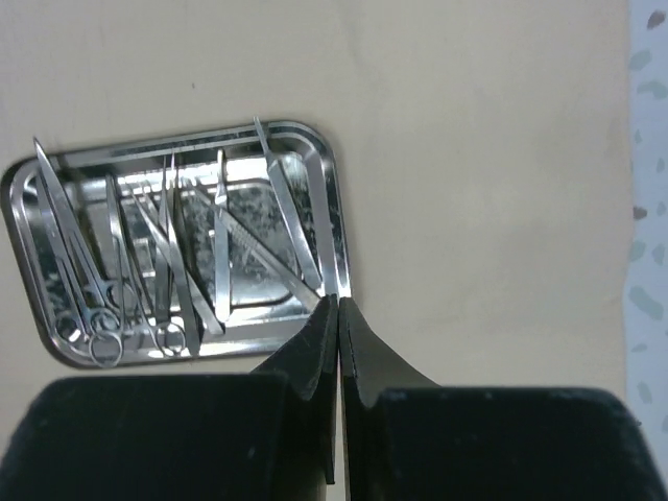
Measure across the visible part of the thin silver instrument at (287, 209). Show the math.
True size ≈ 12.6 cm
Edges: (255, 117), (316, 289)
Size in pixels = √((316 − 255)² + (289 − 117)²) = 182 px
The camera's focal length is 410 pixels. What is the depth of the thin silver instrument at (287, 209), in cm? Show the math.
Distance from the camera = focal length × true size / size in pixels = 410 × 12.6 / 182 = 28.4 cm
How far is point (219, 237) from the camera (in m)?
0.295
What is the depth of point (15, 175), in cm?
29.1
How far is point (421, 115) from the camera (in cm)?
27.1
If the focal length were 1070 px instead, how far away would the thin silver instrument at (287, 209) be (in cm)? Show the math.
Distance from the camera = focal length × true size / size in pixels = 1070 × 12.6 / 182 = 74.1 cm
